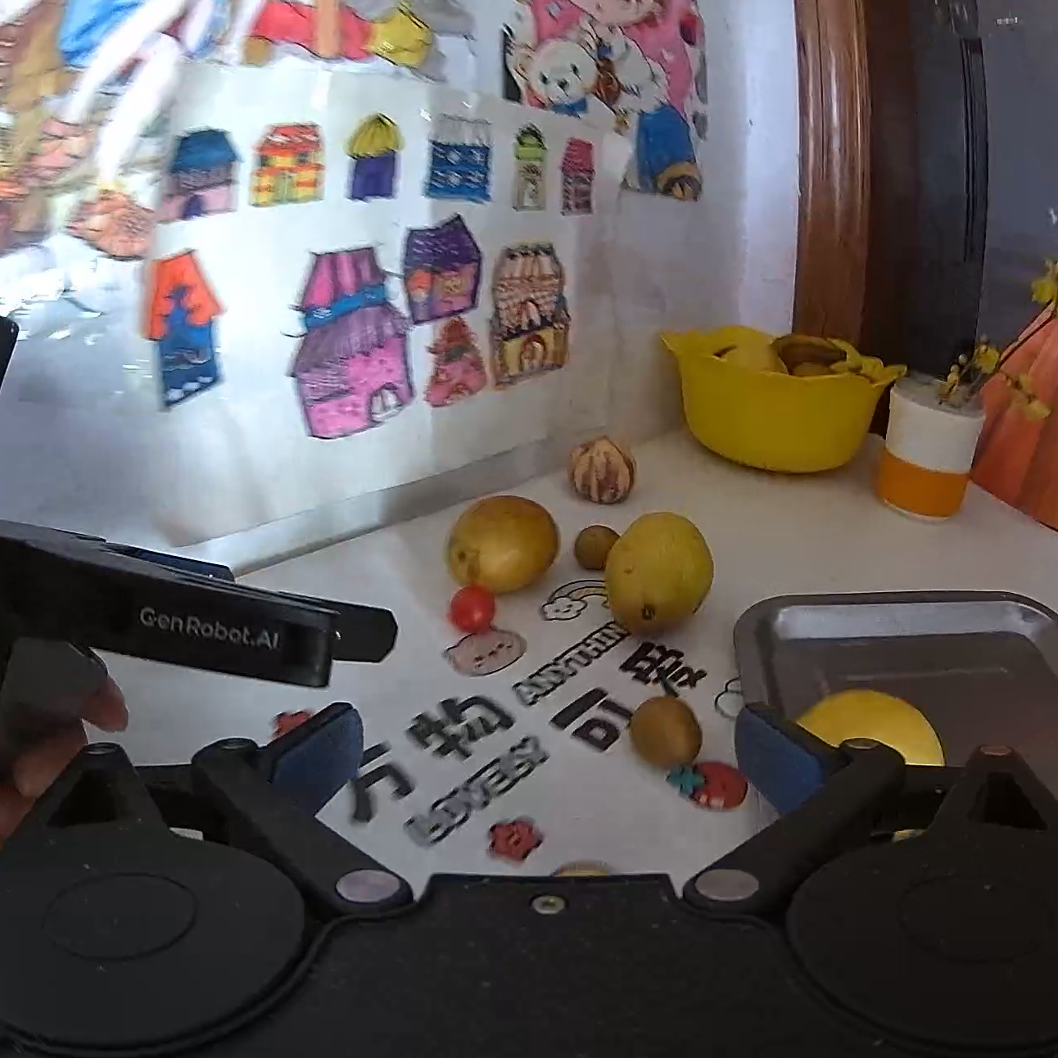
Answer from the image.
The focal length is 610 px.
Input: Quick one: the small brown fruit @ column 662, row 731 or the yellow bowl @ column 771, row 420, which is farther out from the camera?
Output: Of the yellow bowl @ column 771, row 420 and the small brown fruit @ column 662, row 731, the one farther from the camera is the yellow bowl.
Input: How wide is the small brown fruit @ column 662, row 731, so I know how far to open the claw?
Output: The width across the small brown fruit @ column 662, row 731 works out to 26mm.
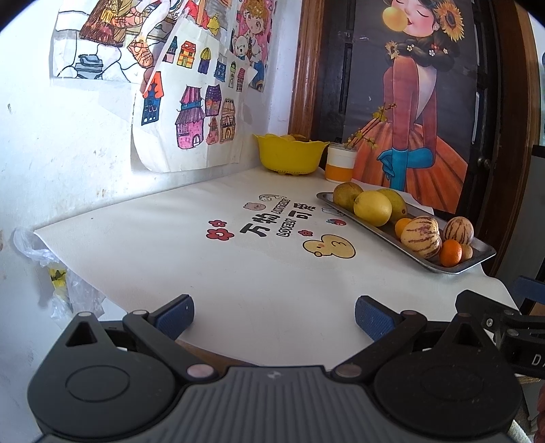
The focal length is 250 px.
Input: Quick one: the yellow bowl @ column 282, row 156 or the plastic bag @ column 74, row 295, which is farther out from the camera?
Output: Of the plastic bag @ column 74, row 295 and the yellow bowl @ column 282, row 156, the one farther from the camera is the yellow bowl.
